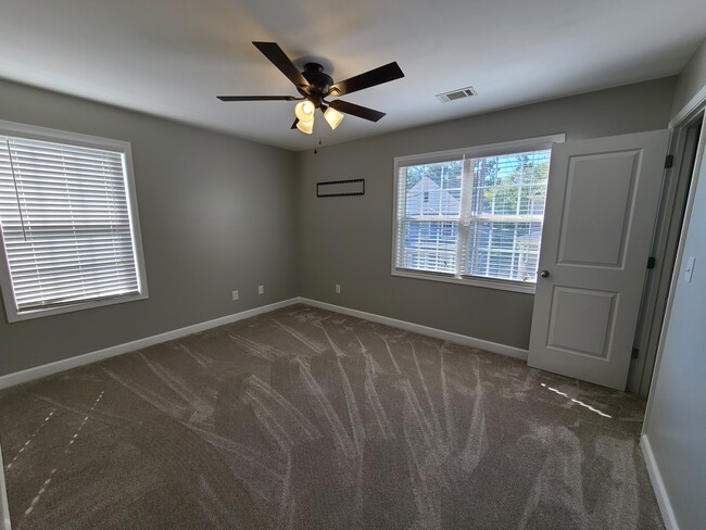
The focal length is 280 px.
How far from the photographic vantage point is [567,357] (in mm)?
2562

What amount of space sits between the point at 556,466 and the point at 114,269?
399 cm

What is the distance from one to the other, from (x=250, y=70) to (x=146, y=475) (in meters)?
2.63

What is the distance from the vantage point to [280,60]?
4.91 ft

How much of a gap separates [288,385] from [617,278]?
2.86m

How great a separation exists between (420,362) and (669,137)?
103 inches

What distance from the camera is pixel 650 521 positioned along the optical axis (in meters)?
1.34

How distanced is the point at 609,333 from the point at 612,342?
7 centimetres

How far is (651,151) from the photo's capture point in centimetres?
211

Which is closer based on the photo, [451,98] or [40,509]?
[40,509]

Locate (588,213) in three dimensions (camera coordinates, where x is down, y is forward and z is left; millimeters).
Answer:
(-430, 2363, -1958)

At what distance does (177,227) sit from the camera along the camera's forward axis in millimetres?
3289

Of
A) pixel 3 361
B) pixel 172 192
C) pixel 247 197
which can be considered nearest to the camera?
pixel 3 361

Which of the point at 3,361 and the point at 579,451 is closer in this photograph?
the point at 579,451

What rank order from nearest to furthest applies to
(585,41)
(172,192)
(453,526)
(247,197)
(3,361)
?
(453,526)
(585,41)
(3,361)
(172,192)
(247,197)

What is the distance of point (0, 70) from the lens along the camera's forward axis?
204 centimetres

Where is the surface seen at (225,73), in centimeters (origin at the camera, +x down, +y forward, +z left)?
(-141, 208, 94)

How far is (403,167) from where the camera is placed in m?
3.48

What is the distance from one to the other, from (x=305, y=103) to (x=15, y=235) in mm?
2639

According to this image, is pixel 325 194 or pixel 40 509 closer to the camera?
pixel 40 509

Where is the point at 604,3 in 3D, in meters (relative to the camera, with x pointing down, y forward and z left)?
(-1.30, 1.41, -1.25)

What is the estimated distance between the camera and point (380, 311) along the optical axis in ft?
12.8

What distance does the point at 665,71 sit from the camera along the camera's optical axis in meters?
2.02
